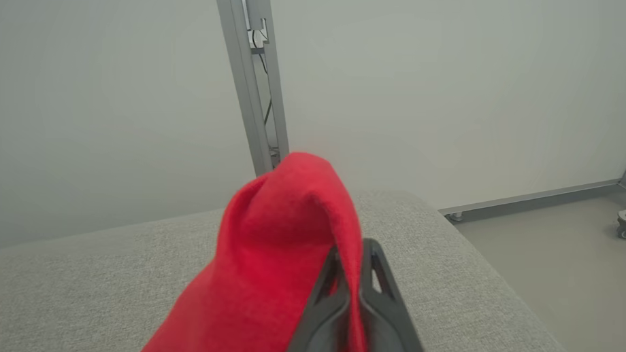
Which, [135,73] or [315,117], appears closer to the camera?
[135,73]

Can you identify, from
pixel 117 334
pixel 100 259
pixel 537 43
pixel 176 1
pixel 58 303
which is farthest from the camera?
pixel 537 43

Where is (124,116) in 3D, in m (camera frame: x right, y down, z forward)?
(-0.279, -0.087, 0.548)

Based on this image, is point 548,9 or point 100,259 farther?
point 548,9

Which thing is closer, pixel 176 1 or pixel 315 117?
pixel 176 1

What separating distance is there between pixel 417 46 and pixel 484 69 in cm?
13.6

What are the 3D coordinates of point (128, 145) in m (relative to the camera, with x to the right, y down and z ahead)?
(-0.288, -0.045, 0.568)

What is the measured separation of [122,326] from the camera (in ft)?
0.756

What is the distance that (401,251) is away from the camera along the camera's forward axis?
28.9 cm

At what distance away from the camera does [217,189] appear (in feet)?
2.058

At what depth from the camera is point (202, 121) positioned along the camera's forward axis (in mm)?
567

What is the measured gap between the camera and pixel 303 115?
1.961ft

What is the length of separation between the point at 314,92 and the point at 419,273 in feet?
1.293

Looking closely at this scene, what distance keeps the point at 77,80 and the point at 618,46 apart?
0.899 m

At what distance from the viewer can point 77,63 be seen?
506mm

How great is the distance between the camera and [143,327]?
0.746 feet

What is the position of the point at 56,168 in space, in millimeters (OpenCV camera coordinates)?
(-400, -9, 567)

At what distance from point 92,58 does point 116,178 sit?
0.611ft

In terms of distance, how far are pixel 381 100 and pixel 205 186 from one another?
1.130 ft

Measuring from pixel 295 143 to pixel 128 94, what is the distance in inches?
10.13

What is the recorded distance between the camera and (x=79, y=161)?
0.569 meters

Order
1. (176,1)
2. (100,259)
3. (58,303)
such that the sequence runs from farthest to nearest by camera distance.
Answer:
(176,1) > (100,259) > (58,303)

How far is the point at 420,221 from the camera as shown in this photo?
1.080 feet
